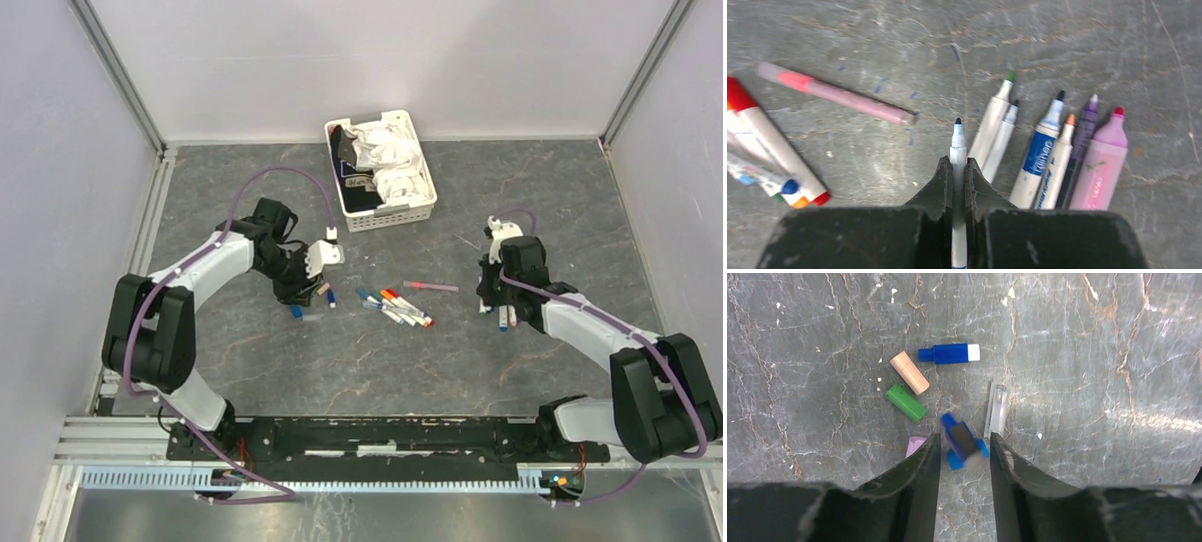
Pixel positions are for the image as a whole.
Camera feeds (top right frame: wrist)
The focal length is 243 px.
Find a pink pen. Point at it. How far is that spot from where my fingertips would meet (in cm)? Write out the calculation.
Where the fingertips would meet: pixel (960, 162), depth: about 15.0 cm
Pink pen: pixel (836, 94), depth: about 17.6 cm
Forward = object depth - fingertip depth = 17.6 - 15.0 = 2.6 cm
Right of the fingertips: about -9.1 cm
Down from the fingertips: about -4.7 cm
Distance = sqrt(forward^2 + right^2 + down^2) = sqrt(2.6^2 + (-9.1)^2 + (-4.7)^2) = 10.6 cm
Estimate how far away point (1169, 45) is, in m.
0.16
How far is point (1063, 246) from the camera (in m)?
0.03
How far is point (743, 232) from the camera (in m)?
0.21
